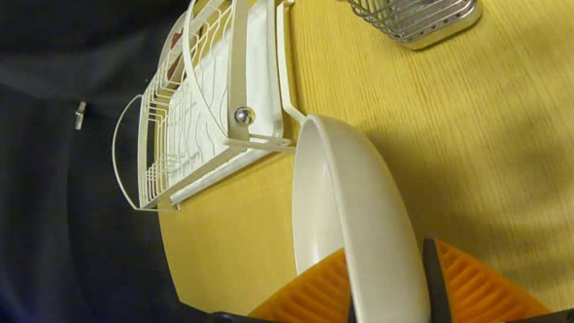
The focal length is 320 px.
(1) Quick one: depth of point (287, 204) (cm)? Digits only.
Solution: 32.2
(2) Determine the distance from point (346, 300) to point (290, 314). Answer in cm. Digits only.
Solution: 2.0
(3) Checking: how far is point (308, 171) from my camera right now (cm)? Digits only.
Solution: 23.9
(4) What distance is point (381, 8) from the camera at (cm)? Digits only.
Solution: 16.5
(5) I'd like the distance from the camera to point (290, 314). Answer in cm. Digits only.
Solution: 9.3
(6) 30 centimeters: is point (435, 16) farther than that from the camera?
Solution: nope
